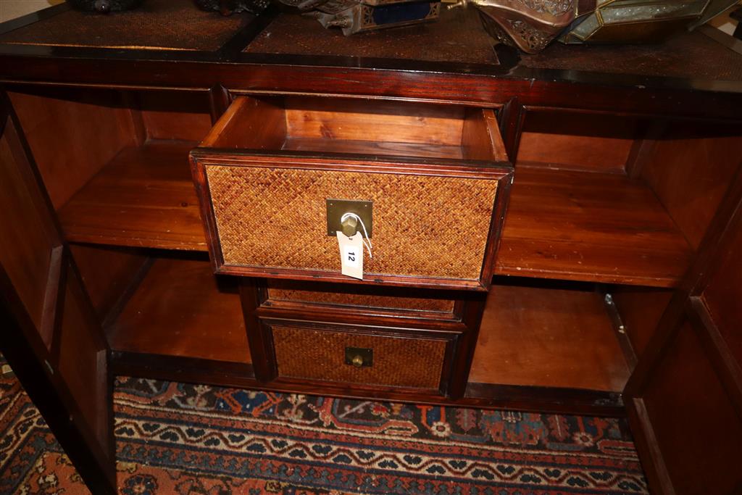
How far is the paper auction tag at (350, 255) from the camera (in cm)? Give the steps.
Opposite edges: (357, 231), (355, 279)
Physical span ~ 7.1 cm
Apparent span = sqrt((357 - 355)**2 + (279 - 231)**2) = 48 px
Focal length ~ 500 px
Distance from the camera = focal length * physical span / apparent span = 500 * 7.1 / 48 = 74.0 cm
